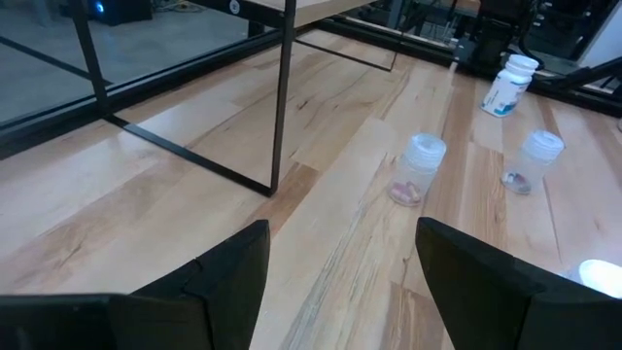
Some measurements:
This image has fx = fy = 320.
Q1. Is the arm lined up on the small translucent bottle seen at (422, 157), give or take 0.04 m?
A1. no

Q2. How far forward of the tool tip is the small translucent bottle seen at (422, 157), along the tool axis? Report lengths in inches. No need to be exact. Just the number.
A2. 6

